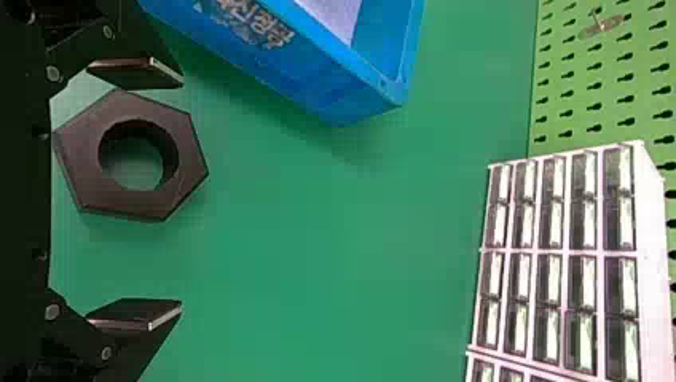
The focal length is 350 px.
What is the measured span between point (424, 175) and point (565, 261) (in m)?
0.23

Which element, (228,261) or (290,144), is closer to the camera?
(228,261)

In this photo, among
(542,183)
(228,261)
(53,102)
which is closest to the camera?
(53,102)

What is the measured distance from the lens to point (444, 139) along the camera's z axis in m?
0.56

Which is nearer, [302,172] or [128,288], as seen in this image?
[128,288]

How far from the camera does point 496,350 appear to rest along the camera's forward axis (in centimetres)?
51.5

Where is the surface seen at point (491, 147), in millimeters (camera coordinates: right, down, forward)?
(293, -91, 660)

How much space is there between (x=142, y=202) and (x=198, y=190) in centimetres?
7.8

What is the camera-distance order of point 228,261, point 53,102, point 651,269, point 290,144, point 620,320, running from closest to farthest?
point 53,102 < point 228,261 < point 290,144 < point 620,320 < point 651,269

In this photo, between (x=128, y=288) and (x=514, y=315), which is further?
(x=514, y=315)

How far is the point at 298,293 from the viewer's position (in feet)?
1.20

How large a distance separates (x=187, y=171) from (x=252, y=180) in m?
0.10

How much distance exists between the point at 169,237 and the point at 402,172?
12.40 inches

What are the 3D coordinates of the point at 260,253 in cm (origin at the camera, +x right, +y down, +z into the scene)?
(-7.9, 6.0, 34.4)

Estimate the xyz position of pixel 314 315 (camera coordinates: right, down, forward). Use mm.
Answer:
(-27, 134, 377)

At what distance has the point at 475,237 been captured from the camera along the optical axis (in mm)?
596

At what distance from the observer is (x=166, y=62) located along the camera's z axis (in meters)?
0.14

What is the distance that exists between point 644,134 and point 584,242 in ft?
0.96

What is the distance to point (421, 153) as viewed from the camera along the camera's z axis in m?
0.52

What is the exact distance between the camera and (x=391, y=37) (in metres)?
0.38

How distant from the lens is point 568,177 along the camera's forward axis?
524mm

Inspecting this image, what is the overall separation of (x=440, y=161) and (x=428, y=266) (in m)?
0.17

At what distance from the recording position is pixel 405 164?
49.6 cm
